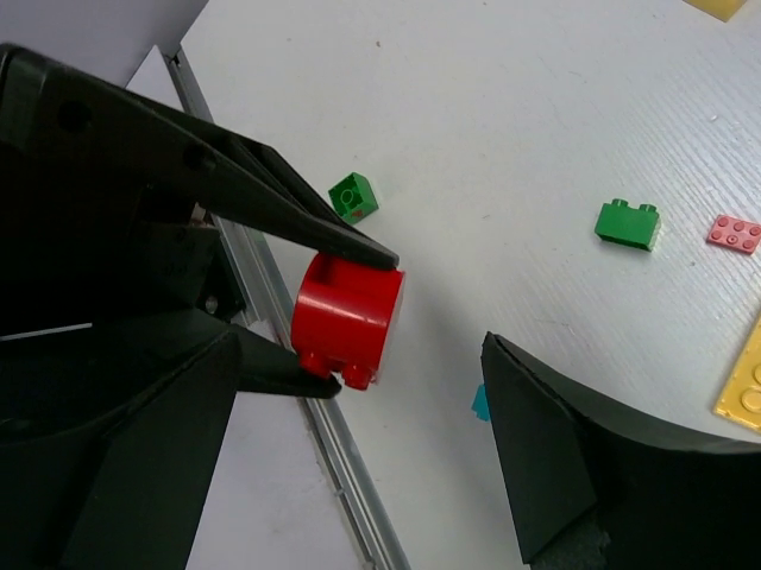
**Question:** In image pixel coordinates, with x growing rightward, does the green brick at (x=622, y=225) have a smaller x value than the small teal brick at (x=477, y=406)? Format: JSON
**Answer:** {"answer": "no"}

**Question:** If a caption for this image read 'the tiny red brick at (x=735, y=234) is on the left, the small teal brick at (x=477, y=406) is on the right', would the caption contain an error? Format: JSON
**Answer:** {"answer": "yes"}

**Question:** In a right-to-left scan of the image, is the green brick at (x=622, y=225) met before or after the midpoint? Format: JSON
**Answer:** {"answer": "before"}

